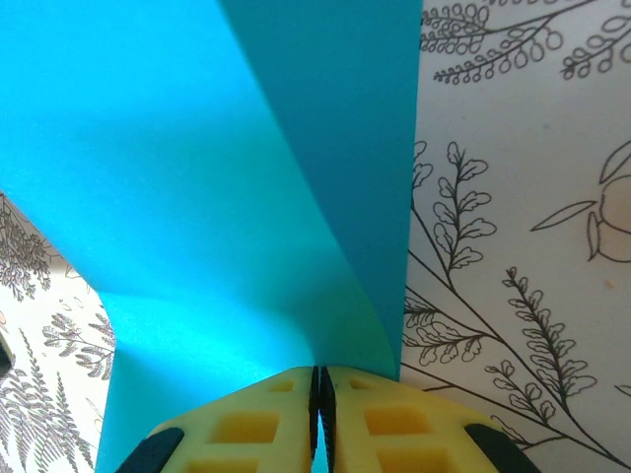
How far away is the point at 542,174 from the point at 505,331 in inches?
1.13

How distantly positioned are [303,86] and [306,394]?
0.194ft

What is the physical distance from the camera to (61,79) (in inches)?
4.39

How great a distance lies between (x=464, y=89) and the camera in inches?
2.46

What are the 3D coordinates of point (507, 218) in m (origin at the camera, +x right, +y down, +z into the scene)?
(0.032, -0.003, 0.065)

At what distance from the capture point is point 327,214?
0.077m

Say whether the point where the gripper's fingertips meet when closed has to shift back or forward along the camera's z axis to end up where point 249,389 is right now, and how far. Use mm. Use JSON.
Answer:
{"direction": "back", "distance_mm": 17}

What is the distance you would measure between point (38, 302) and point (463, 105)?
0.565ft

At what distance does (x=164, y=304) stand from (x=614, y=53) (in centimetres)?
11.2

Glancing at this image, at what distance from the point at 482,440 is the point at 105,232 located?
0.366 feet

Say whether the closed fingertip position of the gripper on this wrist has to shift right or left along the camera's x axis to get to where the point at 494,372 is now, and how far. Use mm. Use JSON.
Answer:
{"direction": "right", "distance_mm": 32}

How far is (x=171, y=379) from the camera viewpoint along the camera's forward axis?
0.119 metres

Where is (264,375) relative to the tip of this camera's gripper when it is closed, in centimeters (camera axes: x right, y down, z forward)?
(-1.5, 0.1, 0.7)

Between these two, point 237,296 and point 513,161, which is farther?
point 237,296

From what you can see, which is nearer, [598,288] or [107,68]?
[598,288]

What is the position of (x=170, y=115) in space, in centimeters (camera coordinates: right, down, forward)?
(-3.5, -2.8, 9.0)

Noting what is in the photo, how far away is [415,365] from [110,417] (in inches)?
4.93

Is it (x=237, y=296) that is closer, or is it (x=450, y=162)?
(x=450, y=162)

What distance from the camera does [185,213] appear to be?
0.096 metres

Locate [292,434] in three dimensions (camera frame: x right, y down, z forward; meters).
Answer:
(-0.004, 0.032, 0.061)

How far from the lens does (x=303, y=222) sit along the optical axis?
0.263ft

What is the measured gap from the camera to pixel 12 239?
5.98 inches

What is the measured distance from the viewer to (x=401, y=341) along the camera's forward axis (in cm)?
8.0

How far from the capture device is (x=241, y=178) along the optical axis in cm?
8.5

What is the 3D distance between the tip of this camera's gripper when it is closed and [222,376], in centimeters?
3.2
